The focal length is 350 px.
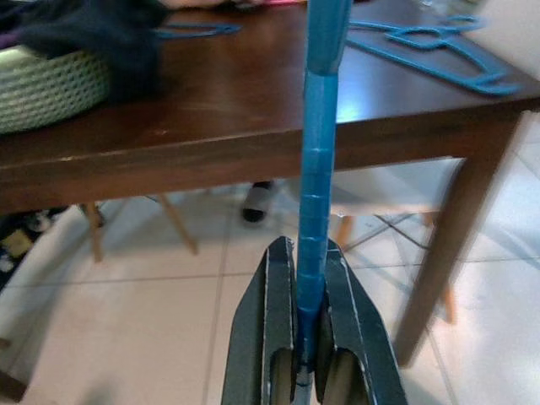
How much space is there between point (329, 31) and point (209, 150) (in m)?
0.319

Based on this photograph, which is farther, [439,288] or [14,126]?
[439,288]

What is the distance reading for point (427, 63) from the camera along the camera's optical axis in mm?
421

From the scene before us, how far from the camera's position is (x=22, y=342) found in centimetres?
101.7

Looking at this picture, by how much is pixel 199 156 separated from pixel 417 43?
330 mm

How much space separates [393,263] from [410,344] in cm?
27.6

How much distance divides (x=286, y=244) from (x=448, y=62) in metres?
0.425

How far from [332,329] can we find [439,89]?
1.230 ft

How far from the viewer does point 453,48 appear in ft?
1.452

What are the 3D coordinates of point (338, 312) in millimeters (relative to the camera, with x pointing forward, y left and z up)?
(73, -14, -23)

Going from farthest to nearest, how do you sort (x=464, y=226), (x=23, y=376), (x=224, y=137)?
1. (x=23, y=376)
2. (x=464, y=226)
3. (x=224, y=137)

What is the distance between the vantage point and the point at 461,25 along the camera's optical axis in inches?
19.61

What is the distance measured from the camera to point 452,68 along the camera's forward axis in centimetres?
40.3

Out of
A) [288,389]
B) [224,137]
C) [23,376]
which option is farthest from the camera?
[23,376]

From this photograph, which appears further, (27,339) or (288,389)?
(27,339)

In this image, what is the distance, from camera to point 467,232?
51.9 cm

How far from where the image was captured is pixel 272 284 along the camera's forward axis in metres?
0.082

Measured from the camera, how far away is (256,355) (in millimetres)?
66

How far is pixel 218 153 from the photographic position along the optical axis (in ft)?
1.232

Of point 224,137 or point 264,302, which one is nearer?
point 264,302

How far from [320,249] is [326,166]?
0.057ft

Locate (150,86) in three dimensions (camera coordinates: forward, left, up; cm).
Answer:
(44.5, 15.8, 14.8)

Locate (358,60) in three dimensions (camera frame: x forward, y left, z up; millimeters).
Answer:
(454, -112, 186)
